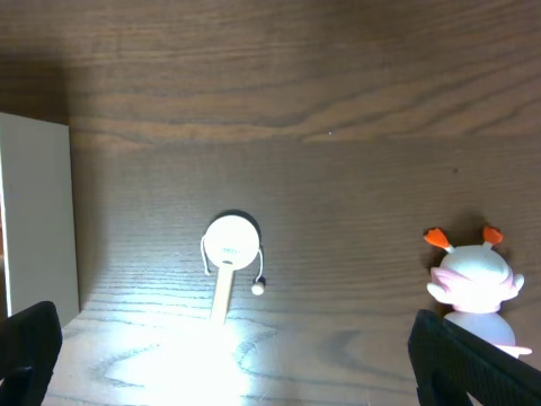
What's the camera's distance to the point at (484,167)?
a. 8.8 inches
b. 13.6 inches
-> b
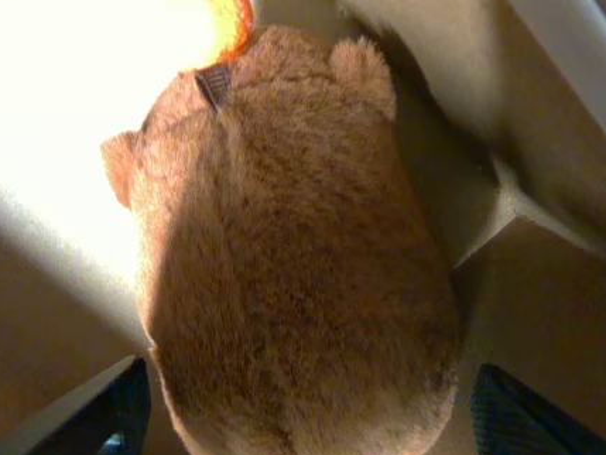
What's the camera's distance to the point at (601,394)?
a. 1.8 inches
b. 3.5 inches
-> b
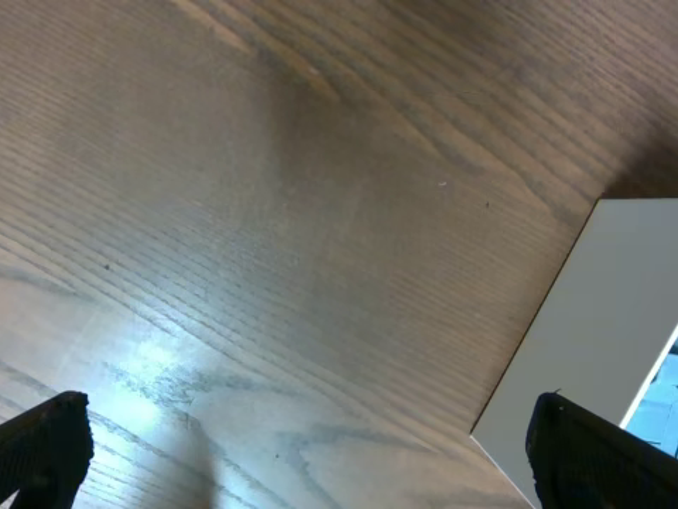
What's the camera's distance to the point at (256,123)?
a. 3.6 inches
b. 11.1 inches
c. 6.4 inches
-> b
